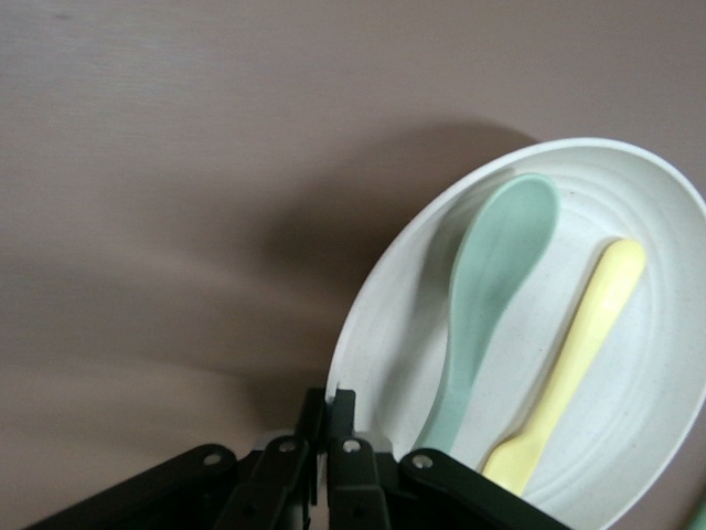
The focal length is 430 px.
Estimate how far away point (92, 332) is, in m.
0.165
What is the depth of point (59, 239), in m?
0.153
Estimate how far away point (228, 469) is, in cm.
10.8
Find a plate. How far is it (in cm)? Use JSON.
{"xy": [626, 422], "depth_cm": 21.4}
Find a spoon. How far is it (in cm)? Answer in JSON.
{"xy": [511, 464], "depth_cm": 20.2}
